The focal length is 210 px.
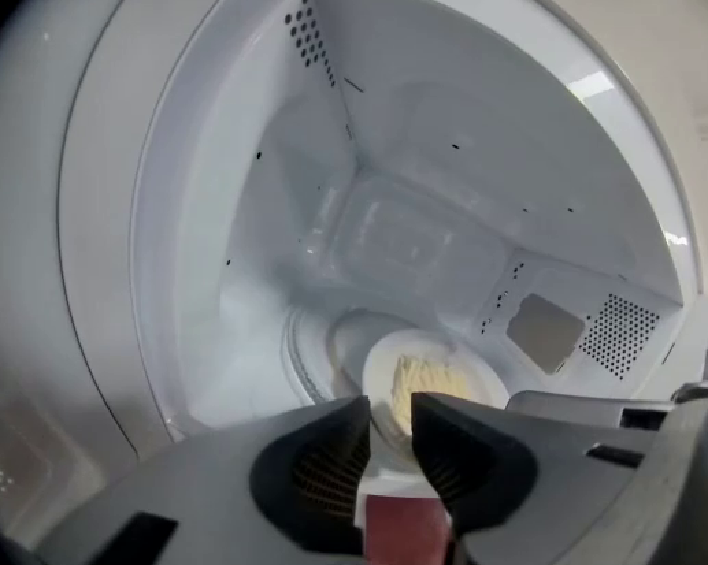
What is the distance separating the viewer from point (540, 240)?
19.4 centimetres

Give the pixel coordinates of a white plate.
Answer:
(388, 357)

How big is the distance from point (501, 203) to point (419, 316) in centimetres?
19.7

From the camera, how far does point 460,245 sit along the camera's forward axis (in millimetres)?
285

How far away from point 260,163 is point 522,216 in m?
0.254

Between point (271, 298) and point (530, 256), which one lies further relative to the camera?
point (530, 256)

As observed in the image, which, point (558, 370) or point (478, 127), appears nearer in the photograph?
point (478, 127)

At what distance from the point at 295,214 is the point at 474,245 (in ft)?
0.836

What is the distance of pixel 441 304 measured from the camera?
12.51 inches

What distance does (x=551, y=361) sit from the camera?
0.146 m

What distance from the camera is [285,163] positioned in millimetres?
128

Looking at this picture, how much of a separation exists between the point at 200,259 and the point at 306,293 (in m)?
0.171

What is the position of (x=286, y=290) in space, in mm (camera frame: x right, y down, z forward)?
(-69, 8, 210)

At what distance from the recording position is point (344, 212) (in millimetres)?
286

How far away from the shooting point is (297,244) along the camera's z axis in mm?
238

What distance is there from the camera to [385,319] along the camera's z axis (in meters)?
0.258

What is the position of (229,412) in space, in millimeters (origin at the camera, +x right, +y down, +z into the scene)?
(-66, 65, 88)

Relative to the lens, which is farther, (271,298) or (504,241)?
(504,241)
